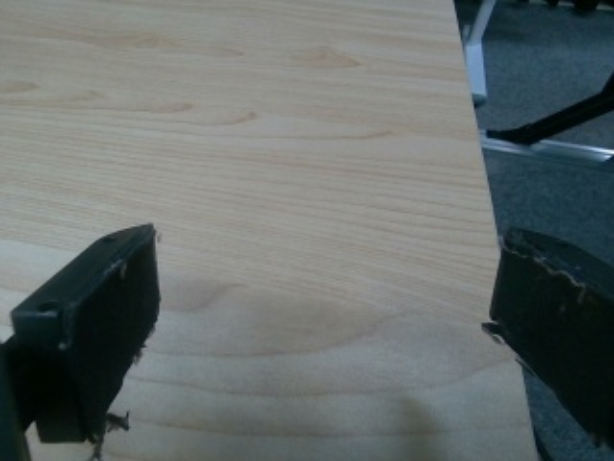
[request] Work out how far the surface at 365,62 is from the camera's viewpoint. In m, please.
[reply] 0.25 m.
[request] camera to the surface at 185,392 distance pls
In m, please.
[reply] 0.12 m.
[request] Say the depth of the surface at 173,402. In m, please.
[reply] 0.12 m.
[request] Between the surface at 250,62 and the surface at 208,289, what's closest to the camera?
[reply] The surface at 208,289.
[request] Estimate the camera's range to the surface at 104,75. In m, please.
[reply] 0.22 m.
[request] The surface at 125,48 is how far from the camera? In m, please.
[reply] 0.24 m.
